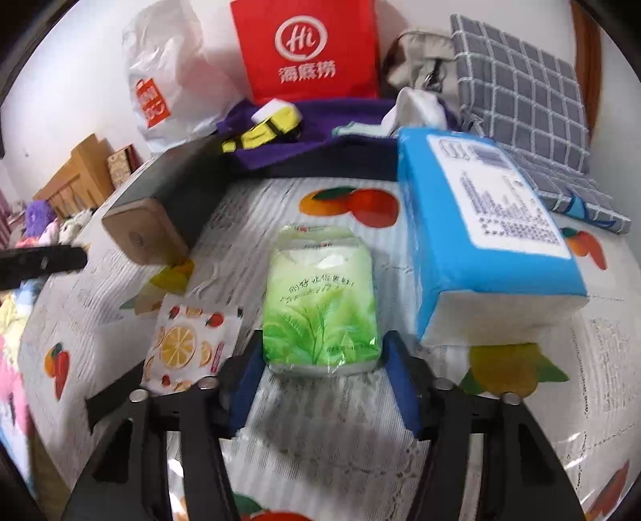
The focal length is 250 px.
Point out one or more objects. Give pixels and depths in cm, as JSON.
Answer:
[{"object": "green tissue pack", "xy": [321, 305], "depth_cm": 11.5}, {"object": "blue tissue brick", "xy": [481, 249], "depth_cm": 8.4}, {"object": "desk", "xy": [353, 421], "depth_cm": 10.0}, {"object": "fruit-print sachet", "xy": [188, 345], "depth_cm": 12.1}]

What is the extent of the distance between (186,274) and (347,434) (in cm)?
15.8

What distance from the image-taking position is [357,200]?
202 mm

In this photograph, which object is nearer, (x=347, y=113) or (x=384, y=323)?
(x=384, y=323)

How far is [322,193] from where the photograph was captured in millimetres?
213

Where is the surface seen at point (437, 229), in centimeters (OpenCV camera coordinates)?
(4.6, -1.8, 9.4)

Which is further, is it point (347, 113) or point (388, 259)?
point (347, 113)

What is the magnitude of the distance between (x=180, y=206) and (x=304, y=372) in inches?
6.05

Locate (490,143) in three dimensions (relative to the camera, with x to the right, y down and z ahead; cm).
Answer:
(13.2, -10.3, 14.4)

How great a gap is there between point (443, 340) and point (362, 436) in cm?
6.0

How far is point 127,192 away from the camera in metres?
0.16

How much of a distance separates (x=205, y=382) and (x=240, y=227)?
14.9cm

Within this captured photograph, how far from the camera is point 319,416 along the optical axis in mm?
104

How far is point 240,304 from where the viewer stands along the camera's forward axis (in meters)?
0.15

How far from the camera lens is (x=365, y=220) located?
0.608ft

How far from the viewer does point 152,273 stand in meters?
0.18

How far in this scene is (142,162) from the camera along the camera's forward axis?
61.7 centimetres

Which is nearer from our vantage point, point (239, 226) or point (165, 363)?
point (165, 363)
